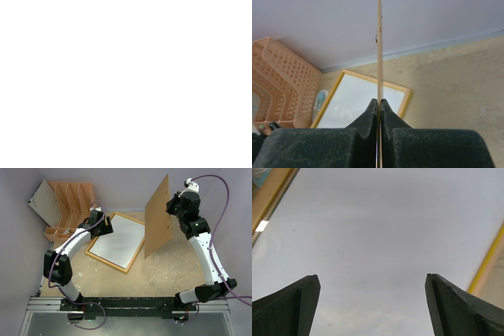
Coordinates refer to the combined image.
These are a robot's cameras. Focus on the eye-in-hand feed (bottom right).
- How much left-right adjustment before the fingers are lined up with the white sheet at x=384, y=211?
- For the white sheet at x=384, y=211: 0.8 cm to the right.
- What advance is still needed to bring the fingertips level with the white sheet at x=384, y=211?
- About 15.0 cm, forward only.
